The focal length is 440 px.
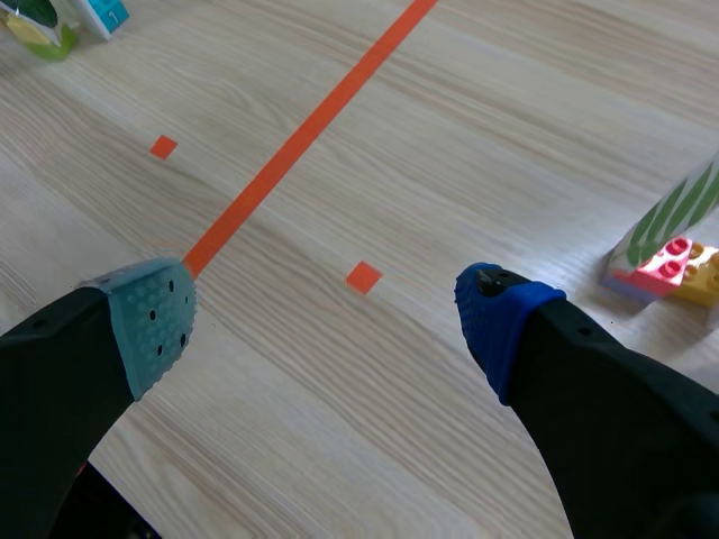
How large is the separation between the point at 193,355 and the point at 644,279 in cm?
29.9

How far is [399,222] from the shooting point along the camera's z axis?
1.086 feet

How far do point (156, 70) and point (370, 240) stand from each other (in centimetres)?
28.3

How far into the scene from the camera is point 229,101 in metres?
0.394

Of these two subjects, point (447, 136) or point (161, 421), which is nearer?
point (161, 421)

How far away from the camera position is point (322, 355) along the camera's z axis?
0.301 meters

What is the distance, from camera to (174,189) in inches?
14.38

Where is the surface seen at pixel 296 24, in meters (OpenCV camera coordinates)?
(-0.068, -0.236, 0.422)

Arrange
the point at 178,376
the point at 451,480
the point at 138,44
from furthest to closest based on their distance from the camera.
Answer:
1. the point at 138,44
2. the point at 178,376
3. the point at 451,480

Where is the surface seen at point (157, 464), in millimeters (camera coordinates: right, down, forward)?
(-137, 129, 286)

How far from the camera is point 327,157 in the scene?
0.360 m

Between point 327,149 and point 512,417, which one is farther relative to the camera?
point 327,149

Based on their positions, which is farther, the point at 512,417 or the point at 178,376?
the point at 178,376

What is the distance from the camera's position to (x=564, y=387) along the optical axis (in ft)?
0.286

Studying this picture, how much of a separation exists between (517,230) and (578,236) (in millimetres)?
42

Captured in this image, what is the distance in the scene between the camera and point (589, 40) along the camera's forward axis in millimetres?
376

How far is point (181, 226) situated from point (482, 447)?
275 millimetres

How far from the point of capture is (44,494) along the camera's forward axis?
0.075 metres

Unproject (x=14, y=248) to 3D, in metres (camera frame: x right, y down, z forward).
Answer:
(-0.294, -0.016, 0.361)

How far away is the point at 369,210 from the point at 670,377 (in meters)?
0.279

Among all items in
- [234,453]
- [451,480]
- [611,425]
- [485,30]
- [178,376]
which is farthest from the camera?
[485,30]

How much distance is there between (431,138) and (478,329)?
269 millimetres

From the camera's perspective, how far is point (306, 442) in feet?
0.921
